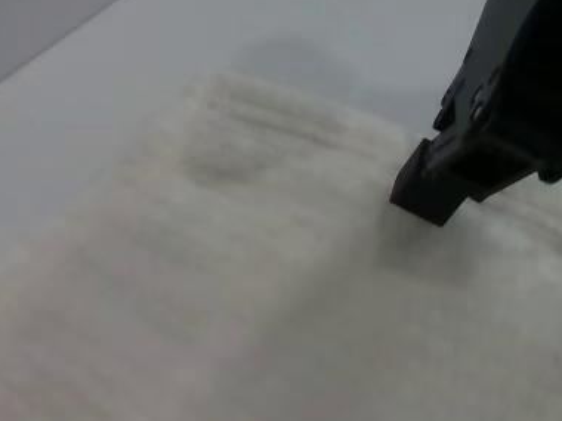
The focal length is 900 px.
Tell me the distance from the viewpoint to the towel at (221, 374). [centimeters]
25.5 centimetres
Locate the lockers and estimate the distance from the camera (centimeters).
The camera can't see the lockers from here.
